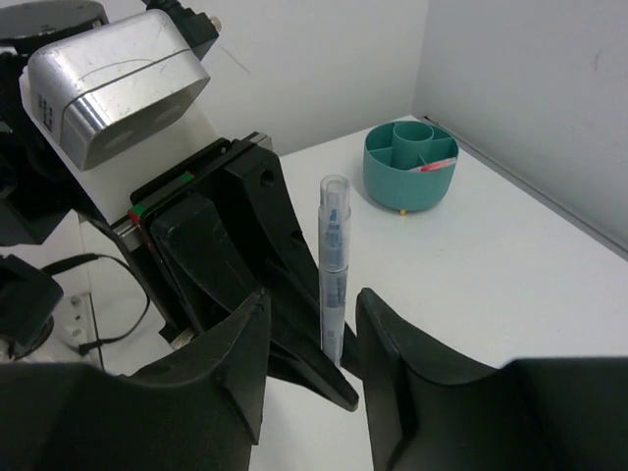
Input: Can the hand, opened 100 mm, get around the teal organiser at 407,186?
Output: no
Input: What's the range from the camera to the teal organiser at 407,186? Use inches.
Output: ~23.0 in
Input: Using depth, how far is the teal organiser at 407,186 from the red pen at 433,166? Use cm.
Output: ~4.9 cm
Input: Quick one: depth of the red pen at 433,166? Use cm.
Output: ~55.6 cm
